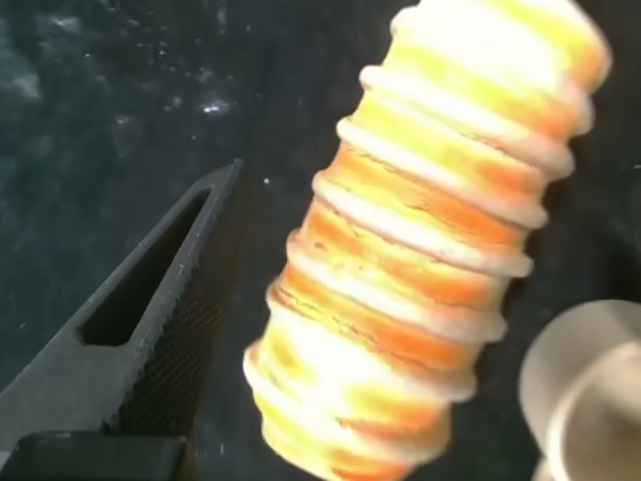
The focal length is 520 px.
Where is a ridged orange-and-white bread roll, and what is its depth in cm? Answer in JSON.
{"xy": [428, 222], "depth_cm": 12.7}
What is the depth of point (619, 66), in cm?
15.8
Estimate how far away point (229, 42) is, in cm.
15.6
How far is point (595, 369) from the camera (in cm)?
13.5
